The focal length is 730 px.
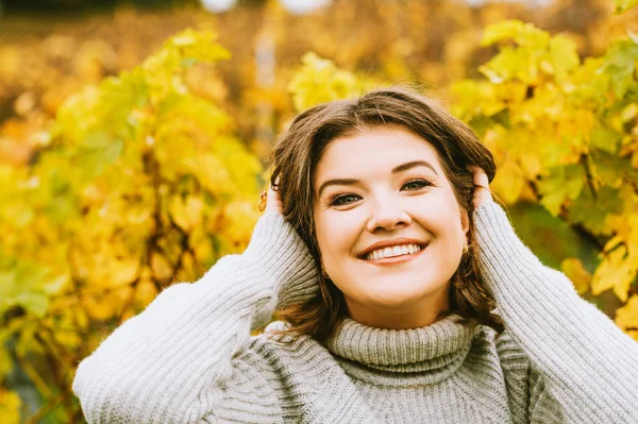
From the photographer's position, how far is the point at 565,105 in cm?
200

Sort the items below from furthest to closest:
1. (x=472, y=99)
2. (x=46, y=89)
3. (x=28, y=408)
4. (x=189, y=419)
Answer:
(x=46, y=89) > (x=28, y=408) > (x=472, y=99) > (x=189, y=419)

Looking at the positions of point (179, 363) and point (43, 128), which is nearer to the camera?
point (179, 363)

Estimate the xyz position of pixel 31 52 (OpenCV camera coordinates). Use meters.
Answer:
(-3.35, -1.86, 8.49)

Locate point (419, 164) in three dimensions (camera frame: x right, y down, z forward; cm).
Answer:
(23, -11, 166)

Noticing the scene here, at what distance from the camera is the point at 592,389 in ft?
4.84

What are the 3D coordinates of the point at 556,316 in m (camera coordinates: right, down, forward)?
(0.52, 0.23, 1.58)

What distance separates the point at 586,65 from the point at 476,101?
314 mm

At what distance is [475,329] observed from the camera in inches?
70.2

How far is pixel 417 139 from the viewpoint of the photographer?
5.69 feet

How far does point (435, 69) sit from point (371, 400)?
12.8 ft

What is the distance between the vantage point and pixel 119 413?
142cm

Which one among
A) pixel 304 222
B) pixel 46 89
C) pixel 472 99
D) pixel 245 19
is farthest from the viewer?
pixel 245 19

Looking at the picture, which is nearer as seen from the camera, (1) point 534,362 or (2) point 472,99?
(1) point 534,362

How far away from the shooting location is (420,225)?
1.62 m

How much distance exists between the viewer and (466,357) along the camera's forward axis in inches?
70.2

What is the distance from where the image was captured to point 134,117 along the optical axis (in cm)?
219

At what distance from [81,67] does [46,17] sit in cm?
1262

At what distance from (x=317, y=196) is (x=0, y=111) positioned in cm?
602

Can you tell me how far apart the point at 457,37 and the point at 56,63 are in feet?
14.4

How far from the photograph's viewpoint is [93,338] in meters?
2.86

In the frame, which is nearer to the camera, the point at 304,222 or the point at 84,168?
the point at 304,222

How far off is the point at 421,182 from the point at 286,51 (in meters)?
5.17
